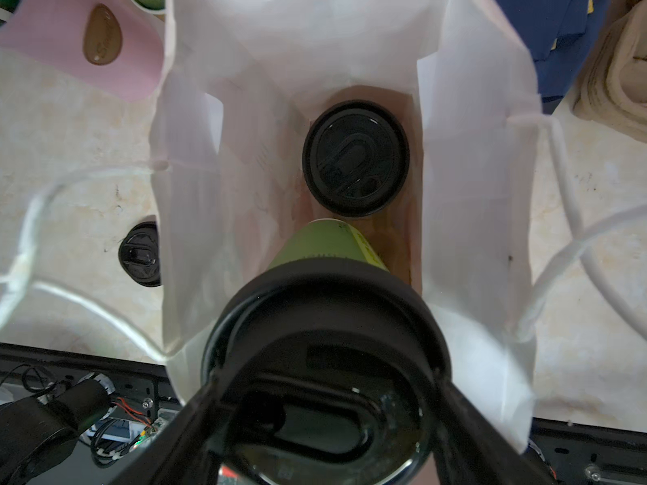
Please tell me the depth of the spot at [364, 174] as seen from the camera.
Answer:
approx. 21.1 cm
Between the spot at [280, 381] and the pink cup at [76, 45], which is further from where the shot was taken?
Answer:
the pink cup at [76, 45]
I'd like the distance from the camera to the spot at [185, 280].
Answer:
approx. 13.0 cm
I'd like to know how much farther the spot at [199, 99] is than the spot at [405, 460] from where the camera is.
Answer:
approx. 4.5 cm
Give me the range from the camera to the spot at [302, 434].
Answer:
approx. 8.4 cm
